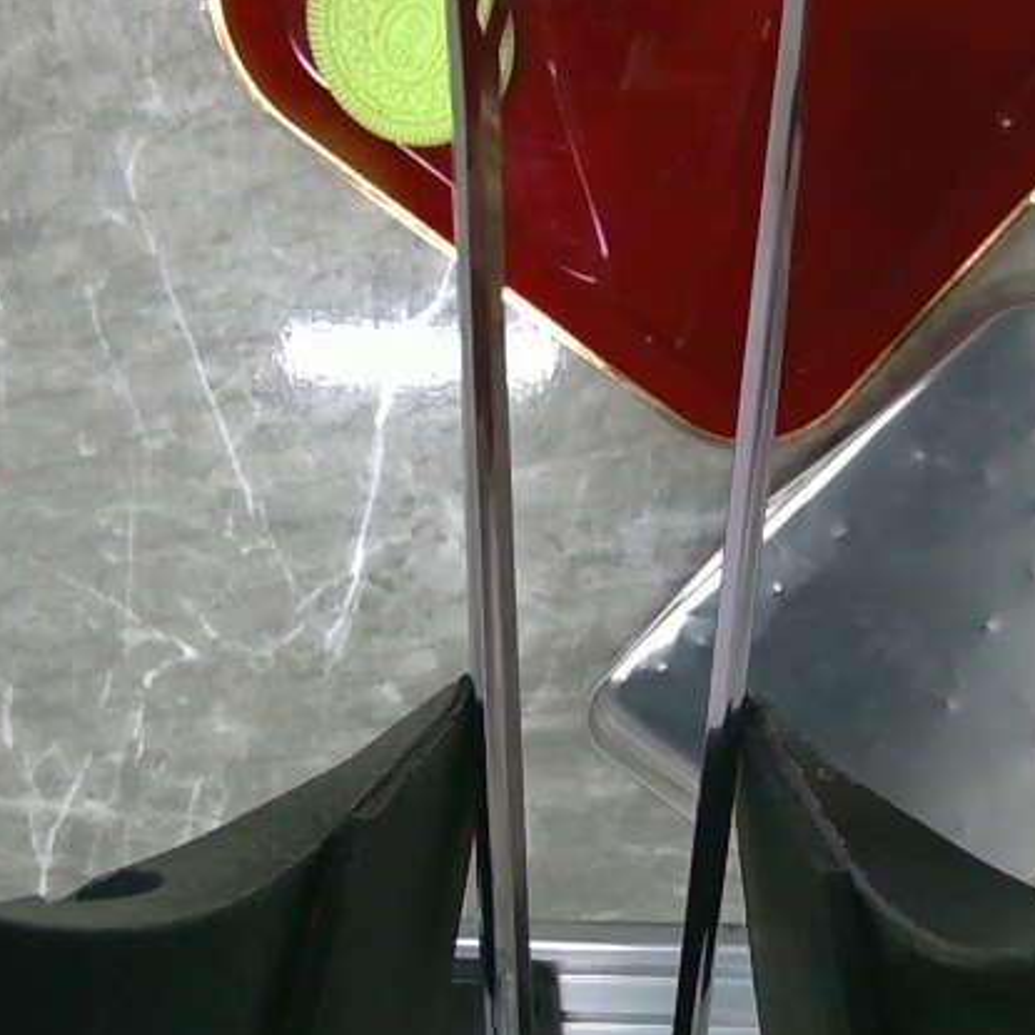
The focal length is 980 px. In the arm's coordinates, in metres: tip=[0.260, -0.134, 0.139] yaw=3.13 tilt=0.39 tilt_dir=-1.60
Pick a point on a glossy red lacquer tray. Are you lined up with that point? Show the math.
Glossy red lacquer tray: at (953, 101)
Going straight down, the gripper lands at: (629, 433)
Offset right in the picture ~ 0.073 m
Offset up in the picture ~ 0.082 m
Picture right, in the arm's axes = (cos(yaw), sin(yaw)) = (cos(3.13), sin(3.13)) = (-1.000, 0.012)
Picture up, in the arm's axes = (-sin(yaw), cos(yaw)) = (-0.012, -1.000)
Move = offset right * picture right + offset up * picture up = 0.073 * (-1.000, 0.012) + 0.082 * (-0.012, -1.000) = (-0.074, -0.081) m
Goal = tip + move = (0.260, -0.134) + (-0.074, -0.081) = (0.186, -0.215) m
Distance to move = sqrt((-0.074)**2 + (-0.081)**2) = 0.110 m
Lined up (within 0.02 m)? 0.110 >= 0.02, so no
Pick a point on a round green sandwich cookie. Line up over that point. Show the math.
Round green sandwich cookie: at (382, 53)
Going straight down, the gripper lands at: (629, 433)
Offset right in the picture ~ -0.053 m
Offset up in the picture ~ 0.090 m
Picture right, in the arm's axes = (cos(yaw), sin(yaw)) = (cos(3.13), sin(3.13)) = (-1.000, 0.012)
Picture up, in the arm's axes = (-sin(yaw), cos(yaw)) = (-0.012, -1.000)
Move = offset right * picture right + offset up * picture up = -0.053 * (-1.000, 0.012) + 0.090 * (-0.012, -1.000) = (0.052, -0.091) m
Goal = tip + move = (0.260, -0.134) + (0.052, -0.091) = (0.312, -0.225) m
Distance to move = sqrt(0.052**2 + (-0.091)**2) = 0.105 m
Lined up before moving (within 0.02 m)? 0.105 >= 0.02, so no
